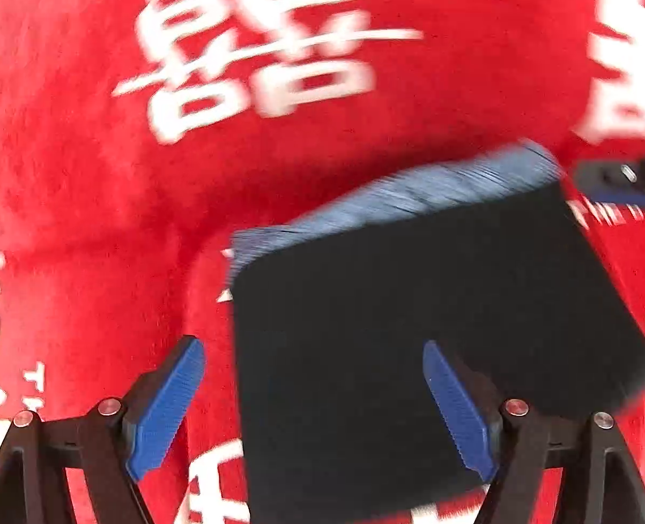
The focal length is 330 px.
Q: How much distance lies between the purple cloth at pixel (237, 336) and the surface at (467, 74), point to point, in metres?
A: I can't answer that: there isn't a purple cloth in the photo.
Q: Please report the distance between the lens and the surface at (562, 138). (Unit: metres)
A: The depth is 0.224 m.
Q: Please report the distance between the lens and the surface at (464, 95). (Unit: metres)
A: Maybe 0.186 m.
